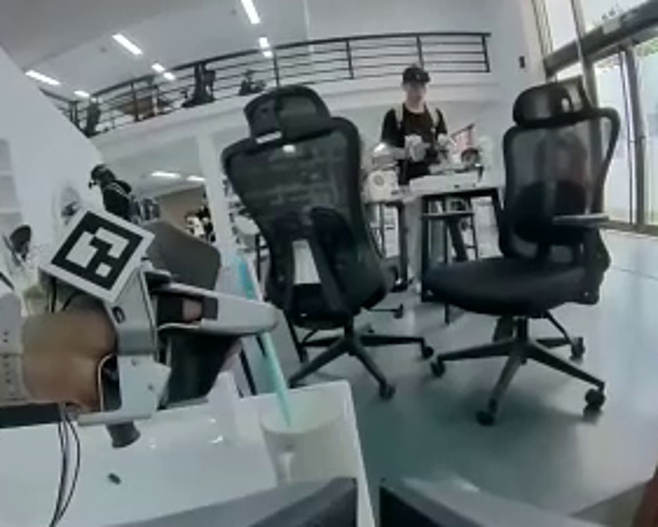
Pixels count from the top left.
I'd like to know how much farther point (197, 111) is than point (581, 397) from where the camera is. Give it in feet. 15.0 feet.
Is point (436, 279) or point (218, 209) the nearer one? Point (436, 279).
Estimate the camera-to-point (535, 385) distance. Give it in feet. 3.8 feet.
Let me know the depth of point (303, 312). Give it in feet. 4.2 feet.
